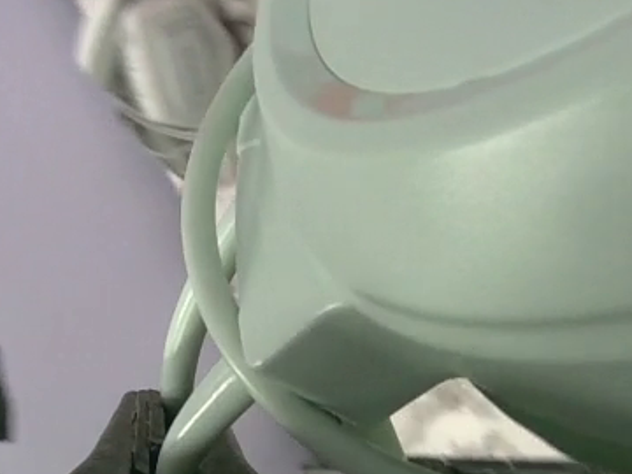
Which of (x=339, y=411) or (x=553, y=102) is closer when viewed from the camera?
(x=553, y=102)

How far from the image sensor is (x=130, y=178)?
0.957 metres

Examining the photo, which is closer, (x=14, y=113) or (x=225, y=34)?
(x=225, y=34)

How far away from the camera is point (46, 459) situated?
827 mm

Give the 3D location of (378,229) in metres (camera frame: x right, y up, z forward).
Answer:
(0.006, 0.001, 0.080)

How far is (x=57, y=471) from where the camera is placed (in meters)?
0.829

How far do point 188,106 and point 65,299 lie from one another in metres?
0.364

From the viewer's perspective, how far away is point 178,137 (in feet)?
2.262

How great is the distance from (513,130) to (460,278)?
0.59 inches

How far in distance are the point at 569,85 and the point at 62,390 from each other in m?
0.872

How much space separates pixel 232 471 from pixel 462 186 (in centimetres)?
4.9

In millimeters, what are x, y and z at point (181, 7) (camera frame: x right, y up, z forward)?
(-111, 187, 634)

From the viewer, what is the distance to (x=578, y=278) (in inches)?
2.72

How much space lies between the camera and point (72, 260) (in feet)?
2.950

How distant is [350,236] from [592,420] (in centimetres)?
3.1

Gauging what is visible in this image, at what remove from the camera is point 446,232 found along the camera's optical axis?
7.5cm

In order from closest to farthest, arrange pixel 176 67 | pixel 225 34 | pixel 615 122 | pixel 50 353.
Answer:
pixel 615 122, pixel 176 67, pixel 225 34, pixel 50 353

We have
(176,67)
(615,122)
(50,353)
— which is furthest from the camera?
(50,353)

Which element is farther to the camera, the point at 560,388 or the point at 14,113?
the point at 14,113

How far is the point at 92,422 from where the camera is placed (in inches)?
33.85

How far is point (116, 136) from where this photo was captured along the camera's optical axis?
0.963 metres

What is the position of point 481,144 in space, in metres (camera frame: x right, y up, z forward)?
(0.014, 0.008, 0.070)
